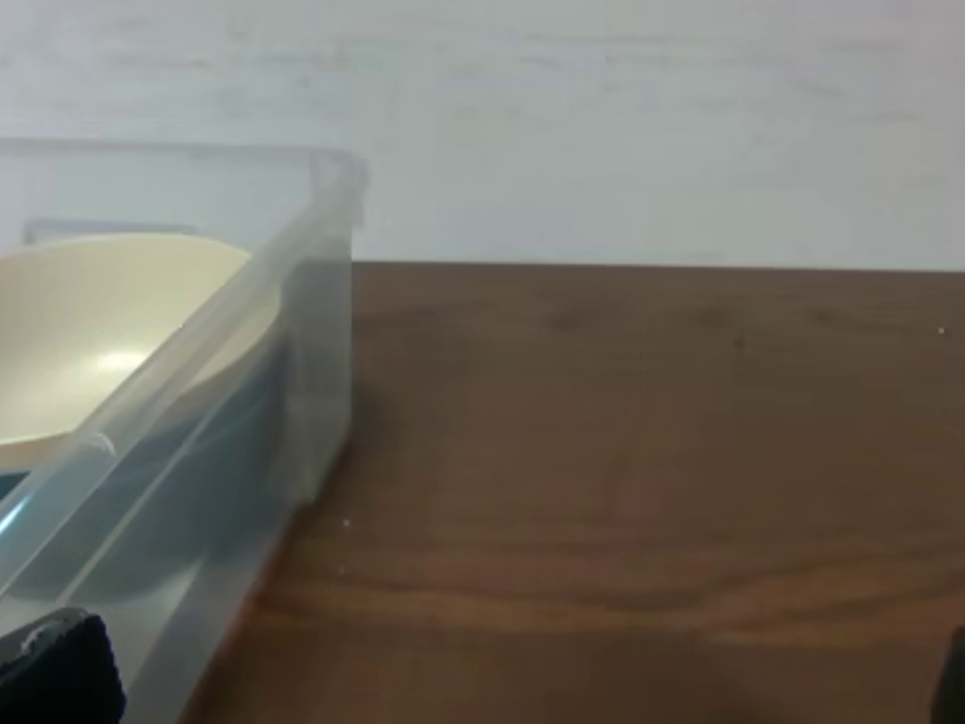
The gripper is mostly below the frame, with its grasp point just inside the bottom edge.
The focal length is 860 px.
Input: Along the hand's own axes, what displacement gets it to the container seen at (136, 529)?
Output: Left 0.106 metres; down 0.067 metres; forward 0.127 metres
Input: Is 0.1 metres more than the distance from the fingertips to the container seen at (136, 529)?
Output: No
